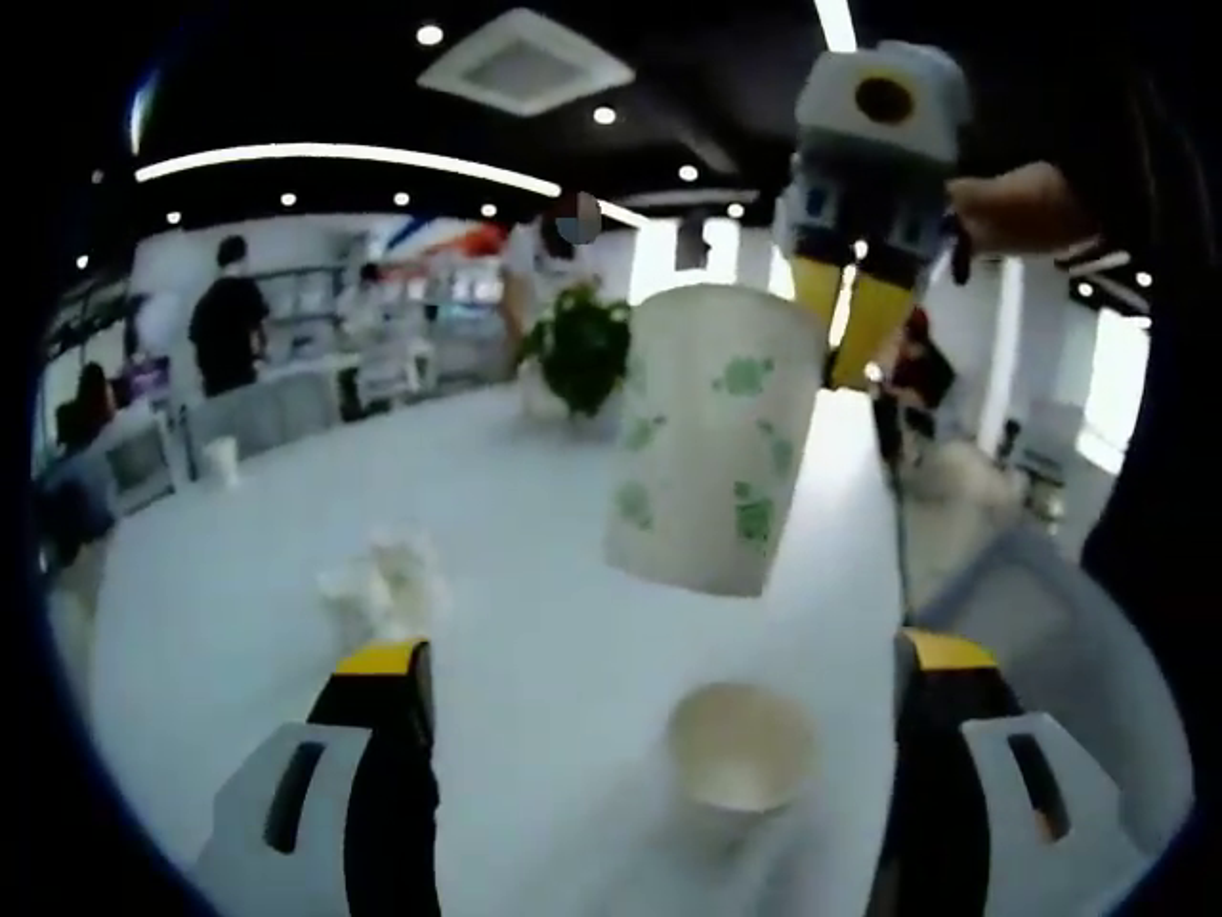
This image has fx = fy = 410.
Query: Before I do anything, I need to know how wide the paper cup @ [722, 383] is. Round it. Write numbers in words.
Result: Five centimetres
